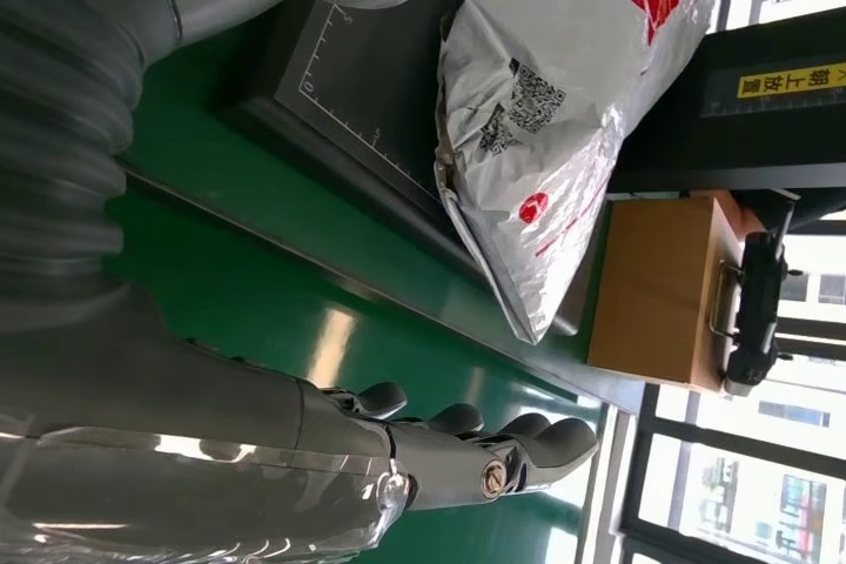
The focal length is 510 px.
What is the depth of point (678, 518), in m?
2.739
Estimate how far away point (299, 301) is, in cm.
32.6
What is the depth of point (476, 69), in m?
0.280
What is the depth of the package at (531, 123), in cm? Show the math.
Real size ≈ 12.2 cm
Edge pixels: (438, 74), (613, 167)
Size in pixels = √((613 - 438)² + (167 - 74)²) = 198 px
Depth = focal length · real size / size in pixels = 510 · 12.2 / 198 = 31.4 cm
